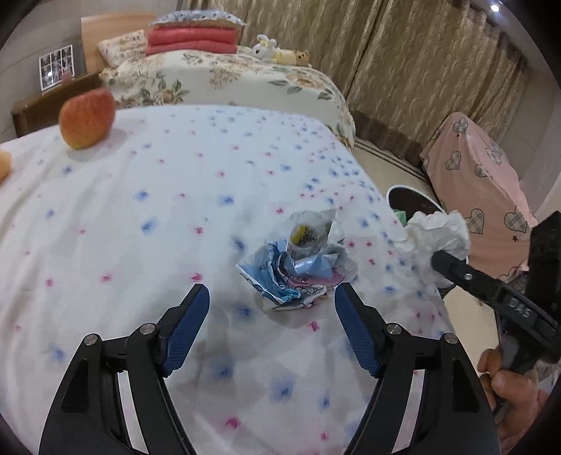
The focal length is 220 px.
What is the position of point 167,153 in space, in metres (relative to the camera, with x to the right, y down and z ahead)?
(-0.121, -0.090, 0.222)

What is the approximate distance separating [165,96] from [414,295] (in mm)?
1166

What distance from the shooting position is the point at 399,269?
183 millimetres

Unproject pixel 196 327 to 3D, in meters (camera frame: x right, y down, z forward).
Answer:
(-0.035, 0.046, 0.090)

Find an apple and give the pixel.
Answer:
(88, 117)

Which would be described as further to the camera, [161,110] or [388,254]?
[161,110]

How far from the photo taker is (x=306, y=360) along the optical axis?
0.115 m

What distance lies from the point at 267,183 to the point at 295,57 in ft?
4.251

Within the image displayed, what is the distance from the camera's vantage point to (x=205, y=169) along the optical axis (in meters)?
0.214

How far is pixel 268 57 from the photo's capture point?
3.187ft

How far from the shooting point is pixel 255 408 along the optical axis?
90 millimetres

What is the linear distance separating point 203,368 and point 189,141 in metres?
0.249

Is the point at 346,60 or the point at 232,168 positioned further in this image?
the point at 346,60

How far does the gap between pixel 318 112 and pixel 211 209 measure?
0.802 m

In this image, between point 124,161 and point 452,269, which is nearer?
point 452,269

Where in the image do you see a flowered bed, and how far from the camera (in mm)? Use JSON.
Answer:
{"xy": [228, 77], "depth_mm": 760}

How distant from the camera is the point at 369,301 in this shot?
152mm

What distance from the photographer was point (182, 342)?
7.5cm

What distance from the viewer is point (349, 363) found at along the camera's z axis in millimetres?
117
